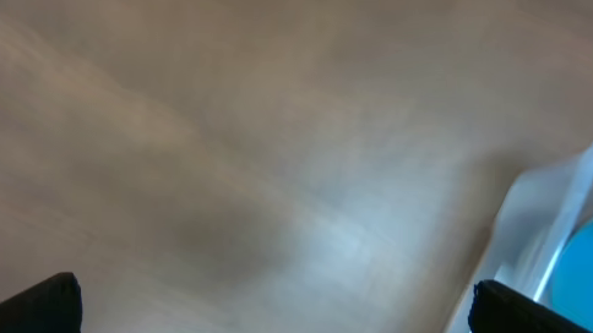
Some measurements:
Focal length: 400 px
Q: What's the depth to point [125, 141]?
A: 45.9 cm
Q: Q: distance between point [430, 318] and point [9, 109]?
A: 54.8 cm
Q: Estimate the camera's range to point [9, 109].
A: 45.4 cm
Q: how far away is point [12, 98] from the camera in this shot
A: 45.6 cm
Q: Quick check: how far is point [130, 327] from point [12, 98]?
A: 30.3 cm
